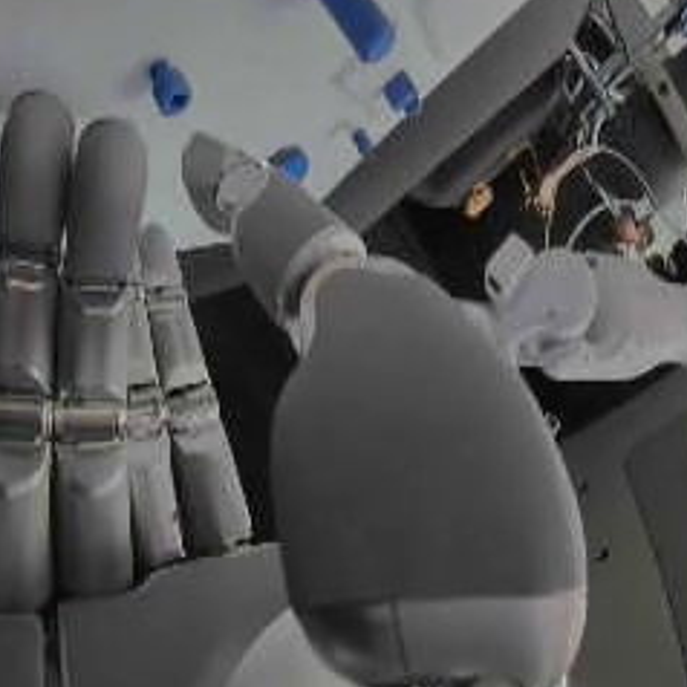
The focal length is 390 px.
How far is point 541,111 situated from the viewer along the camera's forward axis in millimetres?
1359

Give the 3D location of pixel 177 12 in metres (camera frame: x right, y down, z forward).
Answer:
(-0.057, -0.100, 0.115)

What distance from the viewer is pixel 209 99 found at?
17.1 cm

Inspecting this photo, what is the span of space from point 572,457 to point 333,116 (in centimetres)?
370.1

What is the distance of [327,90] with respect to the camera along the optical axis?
239mm

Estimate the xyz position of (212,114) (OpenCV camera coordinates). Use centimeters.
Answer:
(-6.6, -9.8, 18.1)

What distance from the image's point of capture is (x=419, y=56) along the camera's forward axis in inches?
11.03

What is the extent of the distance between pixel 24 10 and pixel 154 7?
4.8cm

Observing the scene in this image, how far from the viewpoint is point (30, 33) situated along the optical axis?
0.08 m

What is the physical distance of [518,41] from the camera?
412 mm

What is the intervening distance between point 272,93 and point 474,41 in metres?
0.23

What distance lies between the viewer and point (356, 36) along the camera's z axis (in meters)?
0.13

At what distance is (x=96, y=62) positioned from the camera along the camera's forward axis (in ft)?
0.35

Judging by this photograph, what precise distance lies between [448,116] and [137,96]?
0.47 metres

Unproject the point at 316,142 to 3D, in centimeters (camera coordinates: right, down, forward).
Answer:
(-1.8, -12.9, 29.5)

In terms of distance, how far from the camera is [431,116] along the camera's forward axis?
1.517 feet

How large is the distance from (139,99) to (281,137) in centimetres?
12.6
